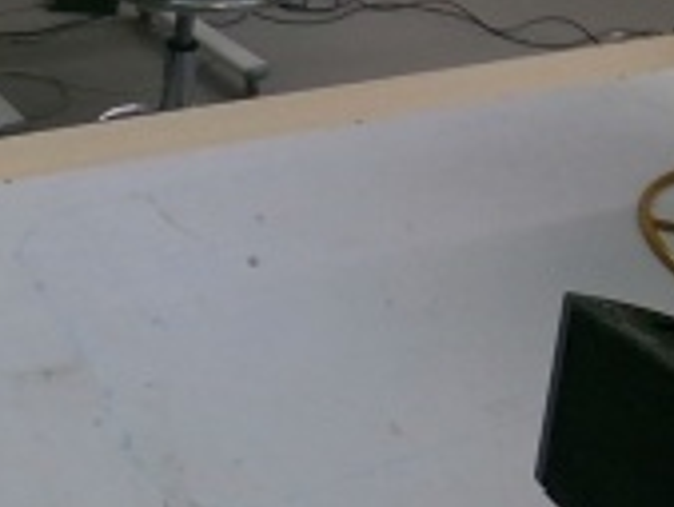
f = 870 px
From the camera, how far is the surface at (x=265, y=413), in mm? approx. 309 millimetres
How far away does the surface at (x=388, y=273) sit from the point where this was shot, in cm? approx. 39.1 centimetres
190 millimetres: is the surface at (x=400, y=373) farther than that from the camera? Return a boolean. true
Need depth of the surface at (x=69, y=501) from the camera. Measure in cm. approx. 26.0 centimetres
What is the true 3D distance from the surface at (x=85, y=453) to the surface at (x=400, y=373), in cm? approx. 12.5 centimetres
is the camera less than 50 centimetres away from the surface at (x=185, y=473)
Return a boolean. true
